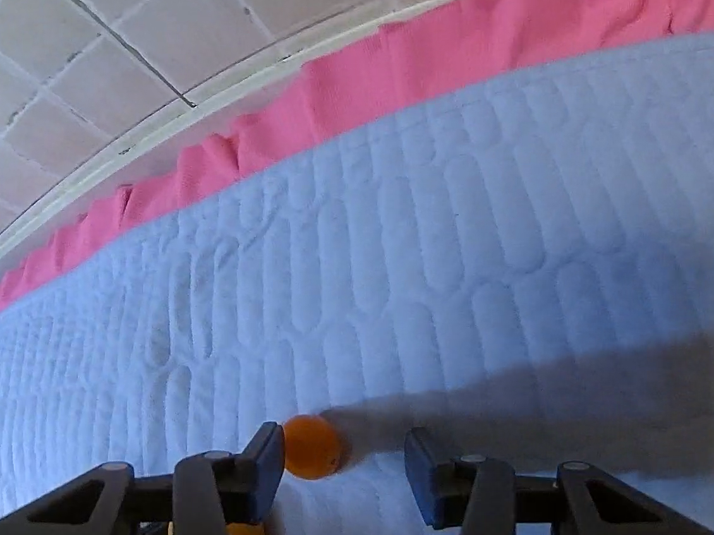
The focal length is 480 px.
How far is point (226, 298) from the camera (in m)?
0.233
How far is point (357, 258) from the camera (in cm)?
20.5
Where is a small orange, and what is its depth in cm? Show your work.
Position in the image: (313, 450)
Endpoints: (312, 415), (315, 478)
Size in pixels = sqrt((315 - 312)^2 + (478 - 415)^2) = 63 px
Real size ≈ 2.4 cm
Distance from the camera = focal length * real size / size in pixels = 480 * 2.4 / 63 = 18.3 cm
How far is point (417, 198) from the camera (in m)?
0.201
